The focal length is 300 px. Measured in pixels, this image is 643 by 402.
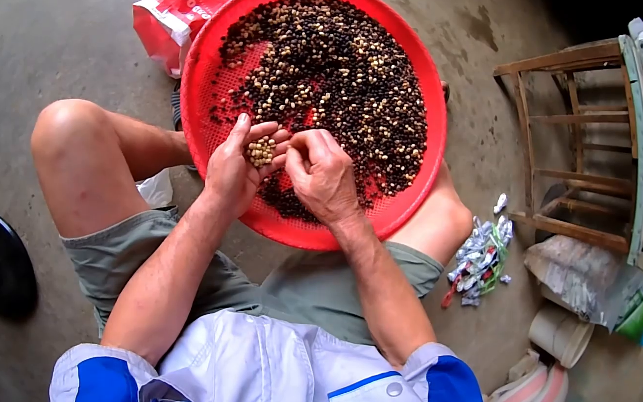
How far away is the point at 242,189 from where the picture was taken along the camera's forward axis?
0.37m

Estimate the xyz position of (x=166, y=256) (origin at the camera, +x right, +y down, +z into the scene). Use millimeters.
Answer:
(-175, 64, 307)

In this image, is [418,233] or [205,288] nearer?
[205,288]

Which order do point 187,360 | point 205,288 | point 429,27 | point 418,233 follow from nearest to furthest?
point 187,360, point 205,288, point 418,233, point 429,27

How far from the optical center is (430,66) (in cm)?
49.8

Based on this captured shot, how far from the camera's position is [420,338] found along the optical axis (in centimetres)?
34.2

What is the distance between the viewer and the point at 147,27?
508 millimetres

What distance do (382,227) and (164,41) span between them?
0.61 m

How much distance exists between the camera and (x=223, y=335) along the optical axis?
26.1cm

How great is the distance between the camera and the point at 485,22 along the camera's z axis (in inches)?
34.66

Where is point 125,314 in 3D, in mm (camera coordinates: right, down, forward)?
(-212, 127, 264)

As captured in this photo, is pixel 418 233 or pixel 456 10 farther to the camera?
pixel 456 10

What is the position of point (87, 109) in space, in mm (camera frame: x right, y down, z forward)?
(-253, -103, 246)

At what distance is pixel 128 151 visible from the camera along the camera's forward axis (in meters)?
0.34

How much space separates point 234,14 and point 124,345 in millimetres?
485

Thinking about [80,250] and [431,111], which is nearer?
[80,250]

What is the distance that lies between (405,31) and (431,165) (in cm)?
25.6

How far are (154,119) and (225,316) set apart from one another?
54.7 centimetres

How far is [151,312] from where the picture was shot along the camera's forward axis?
0.27m

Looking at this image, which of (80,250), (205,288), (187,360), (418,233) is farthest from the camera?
(418,233)

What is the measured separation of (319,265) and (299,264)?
3.6 cm

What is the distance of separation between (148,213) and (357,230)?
263mm

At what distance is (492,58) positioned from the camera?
92.1 centimetres
